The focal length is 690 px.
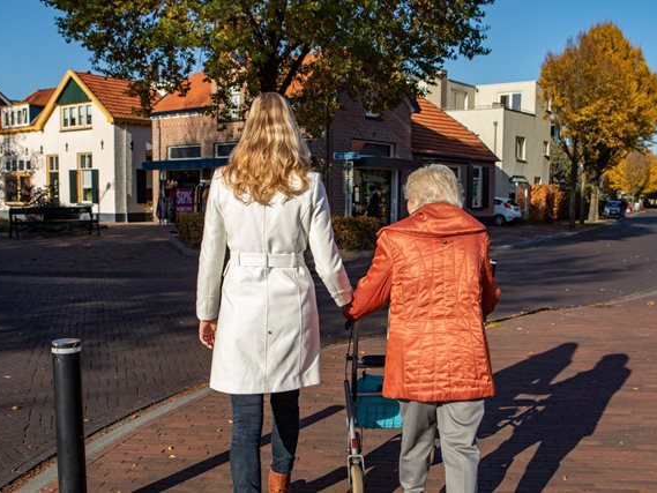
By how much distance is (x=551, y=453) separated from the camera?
4.19 metres

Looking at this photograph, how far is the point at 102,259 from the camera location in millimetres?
16190

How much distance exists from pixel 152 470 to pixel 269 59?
12.4 meters

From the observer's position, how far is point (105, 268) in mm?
14865

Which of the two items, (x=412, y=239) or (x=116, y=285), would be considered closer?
(x=412, y=239)

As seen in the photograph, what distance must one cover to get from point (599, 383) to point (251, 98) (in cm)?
1328

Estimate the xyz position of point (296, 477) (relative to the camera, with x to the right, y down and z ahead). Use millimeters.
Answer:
(-180, 1285, 3846)

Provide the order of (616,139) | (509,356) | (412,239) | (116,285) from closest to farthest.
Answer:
(412,239)
(509,356)
(116,285)
(616,139)

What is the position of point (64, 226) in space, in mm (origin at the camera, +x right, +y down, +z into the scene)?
(-8211, -610, 21530)

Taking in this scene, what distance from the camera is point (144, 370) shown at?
636 cm

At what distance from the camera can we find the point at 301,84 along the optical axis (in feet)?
54.9

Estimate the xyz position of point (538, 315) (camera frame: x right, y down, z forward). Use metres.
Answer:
(2.86, 0.94, 9.36)

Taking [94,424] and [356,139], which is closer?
[94,424]

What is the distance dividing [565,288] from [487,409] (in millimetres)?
8127

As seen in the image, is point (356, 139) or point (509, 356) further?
point (356, 139)

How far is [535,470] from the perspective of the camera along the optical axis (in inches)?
154

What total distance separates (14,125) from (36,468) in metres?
35.5

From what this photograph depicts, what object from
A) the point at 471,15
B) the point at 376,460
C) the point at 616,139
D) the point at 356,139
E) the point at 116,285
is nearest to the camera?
the point at 376,460

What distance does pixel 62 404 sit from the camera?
3.14 m

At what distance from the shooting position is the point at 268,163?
2952mm

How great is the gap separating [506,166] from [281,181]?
38.3m

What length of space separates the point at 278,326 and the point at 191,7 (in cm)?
1154

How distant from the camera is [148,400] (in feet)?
17.7
